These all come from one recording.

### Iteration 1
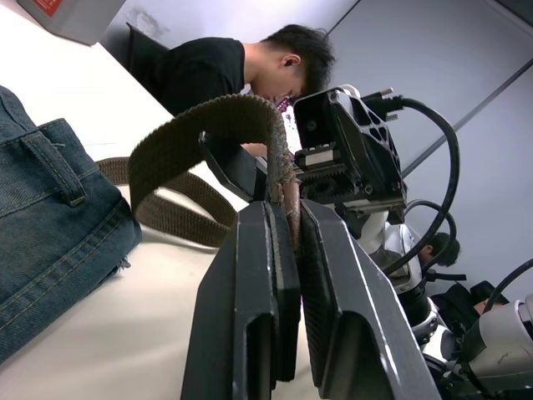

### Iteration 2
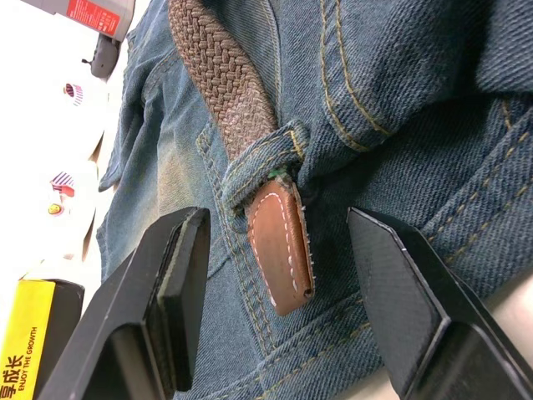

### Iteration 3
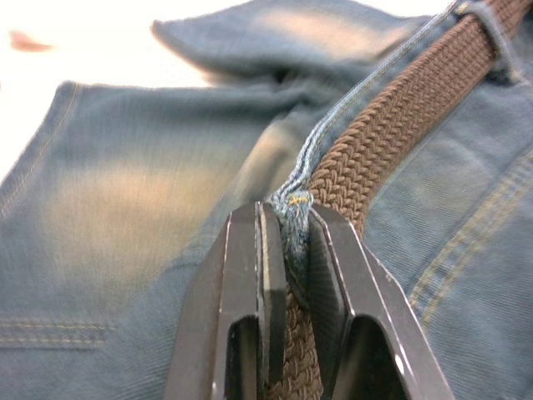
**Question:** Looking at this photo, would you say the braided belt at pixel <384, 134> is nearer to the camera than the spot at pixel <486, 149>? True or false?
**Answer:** true

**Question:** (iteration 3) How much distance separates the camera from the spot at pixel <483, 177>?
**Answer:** The camera is 0.141 m from the spot at pixel <483, 177>.

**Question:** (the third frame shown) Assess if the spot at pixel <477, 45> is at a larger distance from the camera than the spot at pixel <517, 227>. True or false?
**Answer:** true

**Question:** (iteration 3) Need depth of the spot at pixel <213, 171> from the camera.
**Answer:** I'd estimate 0.148 m.

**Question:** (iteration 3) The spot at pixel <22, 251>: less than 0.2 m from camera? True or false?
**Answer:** true

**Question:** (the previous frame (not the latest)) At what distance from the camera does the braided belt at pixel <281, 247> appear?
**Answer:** It's about 0.094 m away.

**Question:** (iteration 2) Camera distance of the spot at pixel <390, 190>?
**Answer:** Roughly 0.097 m.

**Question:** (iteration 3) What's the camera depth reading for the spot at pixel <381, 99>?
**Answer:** I'd say 0.129 m.

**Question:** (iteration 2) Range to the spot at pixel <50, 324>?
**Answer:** I'd estimate 0.416 m.

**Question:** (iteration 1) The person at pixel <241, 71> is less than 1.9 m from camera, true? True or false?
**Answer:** true

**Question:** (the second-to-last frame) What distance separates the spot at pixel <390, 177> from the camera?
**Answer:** The spot at pixel <390, 177> sits about 0.097 m away.

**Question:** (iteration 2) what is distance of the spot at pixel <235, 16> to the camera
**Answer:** 0.161 m or so.

